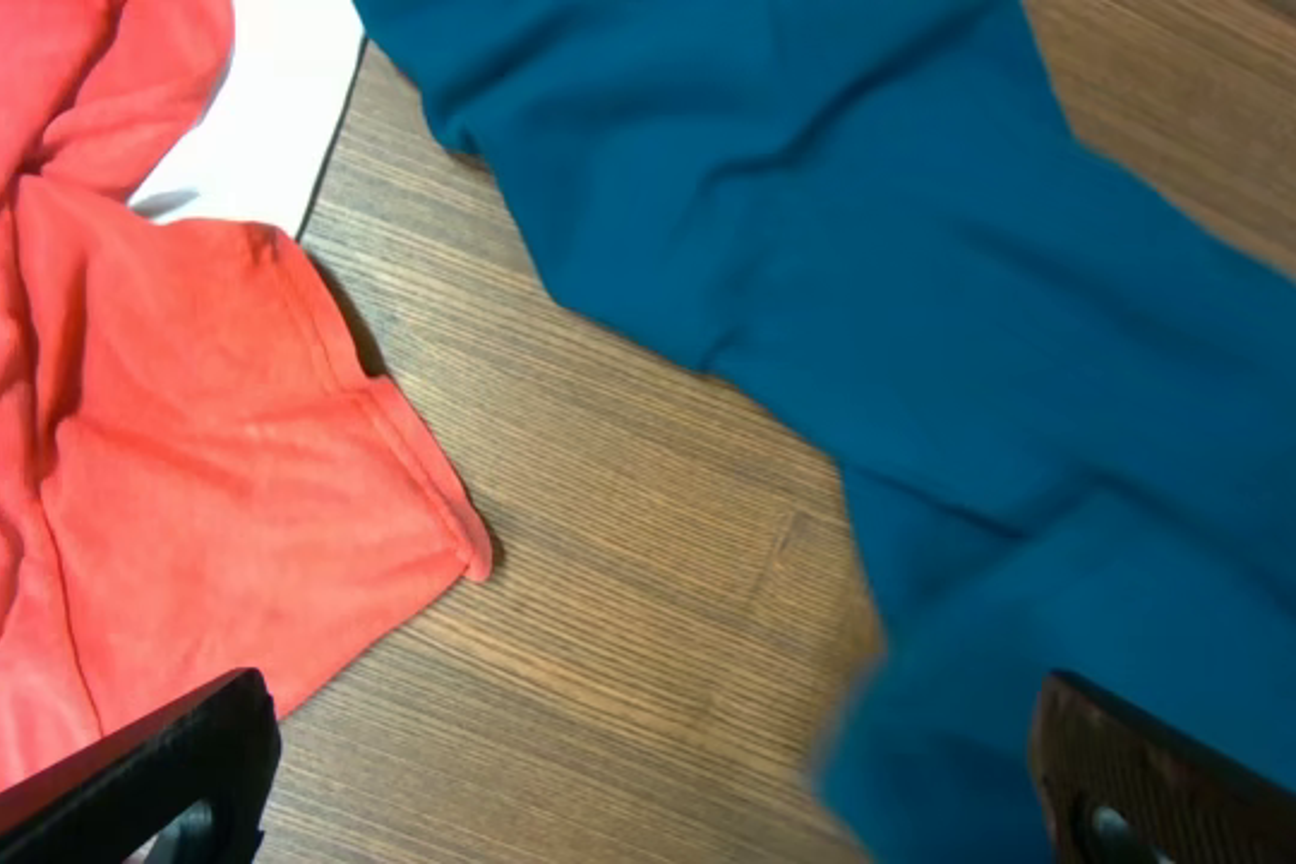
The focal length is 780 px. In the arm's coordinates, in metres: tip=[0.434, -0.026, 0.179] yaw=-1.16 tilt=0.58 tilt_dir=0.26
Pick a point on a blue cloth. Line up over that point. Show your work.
Blue cloth: at (810, 193)
Where the gripper would land: (601, 587)
Error right in the image ~ 0.076 m
Error up in the image ~ 0.149 m
Image right, in the arm's axes = (cos(yaw), sin(yaw)) = (cos(-1.16), sin(-1.16)) = (0.399, -0.917)
Image up, in the arm's axes = (-sin(yaw), cos(yaw)) = (0.917, 0.399)
Move = error right * image right + error up * image up = 0.076 * (0.399, -0.917) + 0.149 * (0.917, 0.399) = (0.167, -0.010) m
New position = tip + move = (0.434, -0.026) + (0.167, -0.010) = (0.601, -0.036) m
Distance to move = sqrt(0.167**2 + (-0.010)**2) = 0.167 m
Lined up before moving (within 0.02 m)? 0.167 >= 0.02, so no
